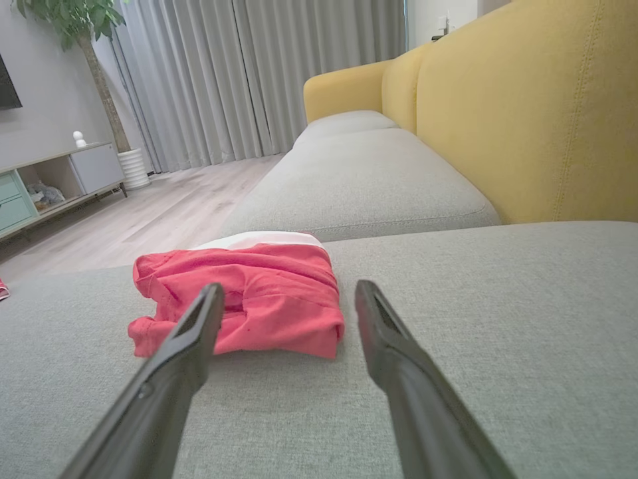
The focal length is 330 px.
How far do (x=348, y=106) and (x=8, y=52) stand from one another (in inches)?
101.32

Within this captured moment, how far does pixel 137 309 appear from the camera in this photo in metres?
0.337

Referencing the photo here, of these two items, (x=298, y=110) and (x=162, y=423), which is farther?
(x=298, y=110)

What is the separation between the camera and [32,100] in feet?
7.761

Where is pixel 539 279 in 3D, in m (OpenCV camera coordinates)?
(0.195, 0.036, 0.305)

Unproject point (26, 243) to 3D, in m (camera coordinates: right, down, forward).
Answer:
(-1.987, 0.020, 2.005)

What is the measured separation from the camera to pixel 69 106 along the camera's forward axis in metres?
2.724

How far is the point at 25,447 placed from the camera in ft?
0.636

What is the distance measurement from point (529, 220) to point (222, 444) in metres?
0.622

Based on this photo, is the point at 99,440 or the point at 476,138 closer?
the point at 99,440

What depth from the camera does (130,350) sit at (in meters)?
0.271

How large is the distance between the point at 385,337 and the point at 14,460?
277mm

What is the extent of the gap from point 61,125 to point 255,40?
196.2 centimetres

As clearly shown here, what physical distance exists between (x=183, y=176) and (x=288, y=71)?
1.502 m

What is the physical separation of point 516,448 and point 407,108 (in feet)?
5.493

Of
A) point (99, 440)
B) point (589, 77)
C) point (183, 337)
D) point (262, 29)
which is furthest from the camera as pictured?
point (262, 29)

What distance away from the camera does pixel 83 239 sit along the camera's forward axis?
6.265 feet

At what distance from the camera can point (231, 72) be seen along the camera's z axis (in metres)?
3.430

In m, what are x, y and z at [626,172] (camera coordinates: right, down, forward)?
(0.441, -0.095, 0.506)

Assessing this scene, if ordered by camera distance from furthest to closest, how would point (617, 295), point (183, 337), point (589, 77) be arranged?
point (589, 77), point (617, 295), point (183, 337)

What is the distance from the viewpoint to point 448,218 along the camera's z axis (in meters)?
0.595

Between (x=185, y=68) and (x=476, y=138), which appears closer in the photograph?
(x=476, y=138)

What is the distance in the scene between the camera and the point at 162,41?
333.9 centimetres
